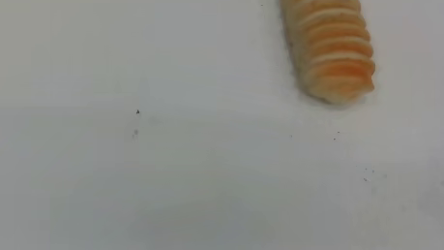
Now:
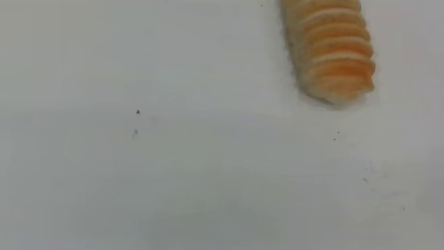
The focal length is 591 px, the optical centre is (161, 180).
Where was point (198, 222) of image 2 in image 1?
[198, 222]
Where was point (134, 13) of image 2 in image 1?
[134, 13]
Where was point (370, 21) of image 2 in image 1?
[369, 21]
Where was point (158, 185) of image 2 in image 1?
[157, 185]
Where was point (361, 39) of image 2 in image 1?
[360, 39]
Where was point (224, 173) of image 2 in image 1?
[224, 174]
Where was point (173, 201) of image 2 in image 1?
[173, 201]
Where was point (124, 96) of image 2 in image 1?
[123, 96]
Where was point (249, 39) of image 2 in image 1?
[248, 39]
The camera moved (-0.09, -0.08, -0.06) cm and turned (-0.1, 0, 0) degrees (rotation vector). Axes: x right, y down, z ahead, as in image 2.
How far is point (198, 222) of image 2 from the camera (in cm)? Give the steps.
Same point in image 1: (198, 222)
Lens distortion: small
With the camera's turn undone = (198, 222) rotated by (0.1, 0, 0) degrees = (198, 221)
Parallax in y = 221 - 222 = -1 px, too small to triangulate
Depth by eye ≈ 45.8 cm
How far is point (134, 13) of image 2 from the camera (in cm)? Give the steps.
Same point in image 1: (134, 13)
Lens distortion: small
With the camera's turn undone = (134, 13) rotated by (0.1, 0, 0) degrees = (134, 12)
Parallax in y = 12 - 13 = -1 px, too small to triangulate
Depth by eye ≈ 55.9 cm
